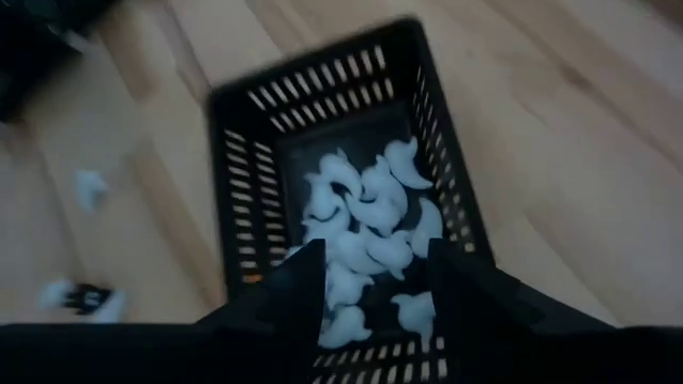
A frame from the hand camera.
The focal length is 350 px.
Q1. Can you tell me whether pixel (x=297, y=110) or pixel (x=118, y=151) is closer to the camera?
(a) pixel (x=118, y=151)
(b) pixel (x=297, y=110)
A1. b

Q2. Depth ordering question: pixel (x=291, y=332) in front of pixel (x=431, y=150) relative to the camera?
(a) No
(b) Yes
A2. b

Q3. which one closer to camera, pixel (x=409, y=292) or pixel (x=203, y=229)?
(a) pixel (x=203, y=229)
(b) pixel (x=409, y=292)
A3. b

